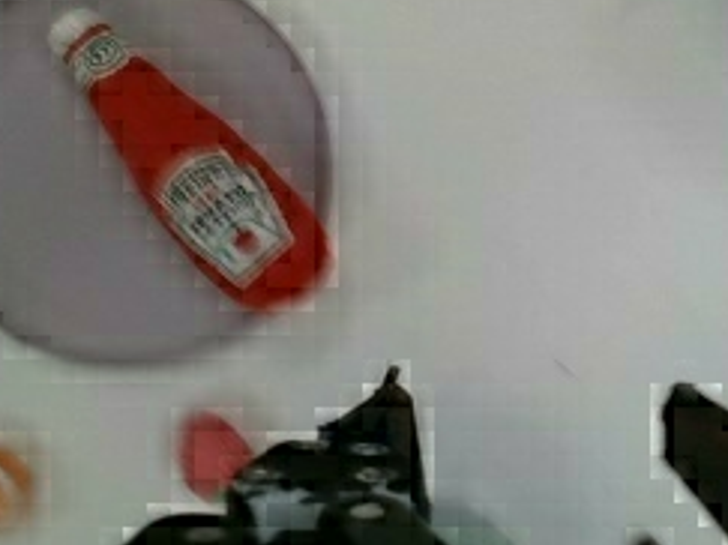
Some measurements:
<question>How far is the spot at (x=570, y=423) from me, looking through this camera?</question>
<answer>Approximately 0.551 metres.</answer>
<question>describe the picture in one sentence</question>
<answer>A blurry wrist-camera view shows a red ketchup bottle lying on a round pale purple-grey plate, with a reddish oval object and part of an orange object nearby and black gripper fingers at the bottom and right.</answer>
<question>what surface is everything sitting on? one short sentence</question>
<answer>Everything is on a plain white surface.</answer>
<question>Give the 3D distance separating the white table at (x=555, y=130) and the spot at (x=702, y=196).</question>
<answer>approx 0.095 metres</answer>
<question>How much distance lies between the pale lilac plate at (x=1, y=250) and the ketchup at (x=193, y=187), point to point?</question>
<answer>I'd say 0.131 metres.</answer>
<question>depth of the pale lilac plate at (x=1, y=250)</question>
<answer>The camera is 0.548 metres from the pale lilac plate at (x=1, y=250).</answer>
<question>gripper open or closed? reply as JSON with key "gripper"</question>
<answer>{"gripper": "open"}</answer>
